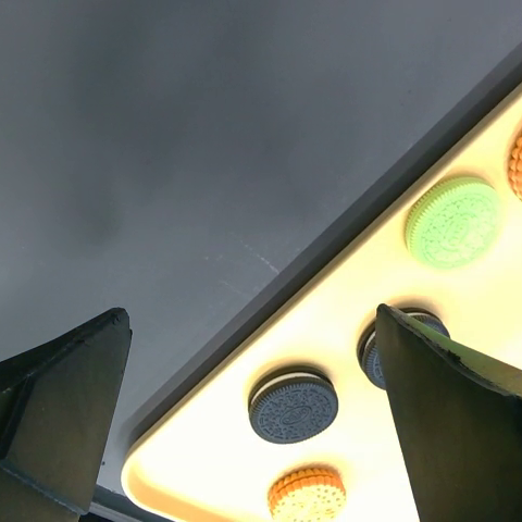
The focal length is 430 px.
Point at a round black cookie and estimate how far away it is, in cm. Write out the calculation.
Position in the image: (294, 405)
Edges: (250, 418), (335, 395)
Size in pixels = sqrt((335 - 250)**2 + (418 - 395)**2) = 88 px
Physical size ~ 4.4 cm
Distance from the camera = focal length * physical size / size in pixels = 430 * 4.4 / 88 = 21.5 cm
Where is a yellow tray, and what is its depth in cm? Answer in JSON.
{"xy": [514, 305], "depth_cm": 22.0}
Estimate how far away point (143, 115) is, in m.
0.151
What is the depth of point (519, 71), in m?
0.165
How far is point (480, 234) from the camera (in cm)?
18.5
